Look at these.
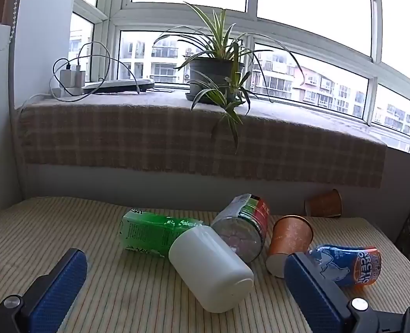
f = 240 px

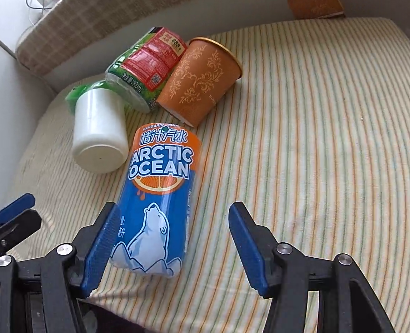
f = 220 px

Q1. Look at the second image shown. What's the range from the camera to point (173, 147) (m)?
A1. 0.181 m.

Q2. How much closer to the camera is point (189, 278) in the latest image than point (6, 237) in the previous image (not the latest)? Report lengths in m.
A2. 0.098 m.

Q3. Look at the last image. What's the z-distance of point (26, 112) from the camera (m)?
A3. 0.485 m.

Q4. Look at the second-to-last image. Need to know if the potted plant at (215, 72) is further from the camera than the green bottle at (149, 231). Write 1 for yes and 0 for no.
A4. 1

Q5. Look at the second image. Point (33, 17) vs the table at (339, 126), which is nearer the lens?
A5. The table at (339, 126).

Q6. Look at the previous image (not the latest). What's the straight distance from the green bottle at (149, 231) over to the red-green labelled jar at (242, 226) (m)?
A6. 0.128 m.

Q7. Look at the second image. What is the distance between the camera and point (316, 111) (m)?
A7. 0.205 m.

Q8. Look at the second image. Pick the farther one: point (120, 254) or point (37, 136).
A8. Point (37, 136).

